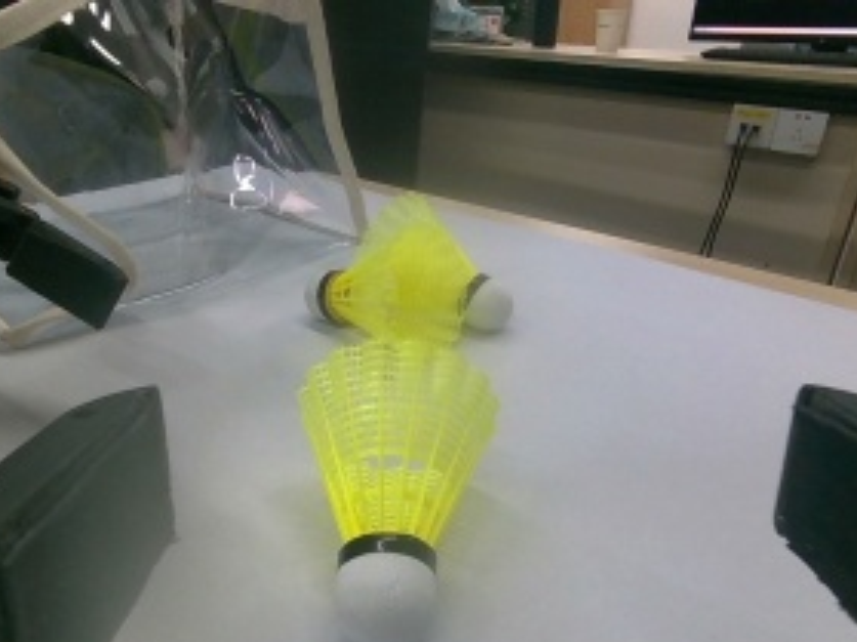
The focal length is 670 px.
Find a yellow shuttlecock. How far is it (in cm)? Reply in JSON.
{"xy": [397, 403], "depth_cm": 19.8}
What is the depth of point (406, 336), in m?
0.334
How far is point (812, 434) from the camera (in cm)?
8.4
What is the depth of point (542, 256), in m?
0.459
